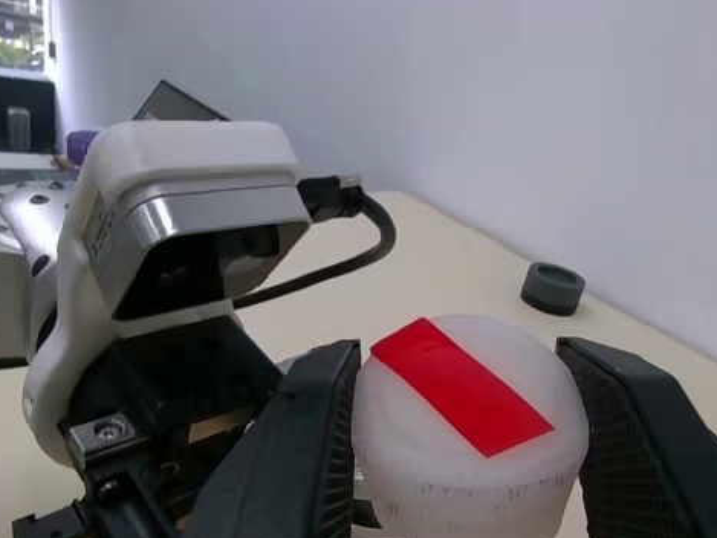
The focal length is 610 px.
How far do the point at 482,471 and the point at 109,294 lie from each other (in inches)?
3.84

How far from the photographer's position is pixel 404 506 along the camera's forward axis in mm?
84

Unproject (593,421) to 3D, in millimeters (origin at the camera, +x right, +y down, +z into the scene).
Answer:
(34, 22, 84)

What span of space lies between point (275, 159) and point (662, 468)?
0.11 m

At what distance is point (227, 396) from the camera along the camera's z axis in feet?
0.54

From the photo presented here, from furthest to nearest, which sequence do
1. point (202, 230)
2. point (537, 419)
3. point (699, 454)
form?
point (202, 230) → point (537, 419) → point (699, 454)

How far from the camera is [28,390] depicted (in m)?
0.17

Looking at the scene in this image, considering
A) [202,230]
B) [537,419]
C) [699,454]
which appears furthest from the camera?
[202,230]

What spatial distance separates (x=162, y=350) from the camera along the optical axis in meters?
0.17

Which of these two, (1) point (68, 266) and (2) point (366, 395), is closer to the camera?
(2) point (366, 395)

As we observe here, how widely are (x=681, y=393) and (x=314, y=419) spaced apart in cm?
4.6

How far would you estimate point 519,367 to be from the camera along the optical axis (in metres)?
0.09

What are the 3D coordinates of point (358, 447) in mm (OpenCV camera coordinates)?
(0, 26, 87)

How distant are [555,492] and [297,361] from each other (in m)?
0.04

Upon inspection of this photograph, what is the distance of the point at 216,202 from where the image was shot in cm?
13.4

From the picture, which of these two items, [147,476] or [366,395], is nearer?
[366,395]

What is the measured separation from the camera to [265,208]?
0.461ft

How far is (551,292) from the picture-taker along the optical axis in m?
0.60

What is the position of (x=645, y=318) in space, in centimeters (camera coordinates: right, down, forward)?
(31.7, 5.5, 64.2)

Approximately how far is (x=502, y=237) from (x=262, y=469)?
0.75m

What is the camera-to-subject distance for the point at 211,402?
161mm

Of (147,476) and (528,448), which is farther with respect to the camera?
(147,476)

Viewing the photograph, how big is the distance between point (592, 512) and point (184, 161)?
103mm
